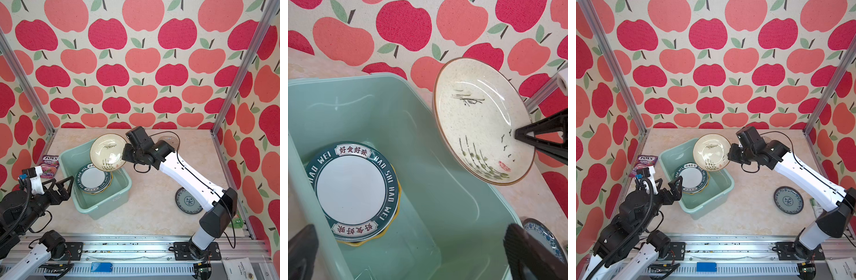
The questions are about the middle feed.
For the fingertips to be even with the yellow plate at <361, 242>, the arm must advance 15.3 cm.
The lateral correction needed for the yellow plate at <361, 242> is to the left.
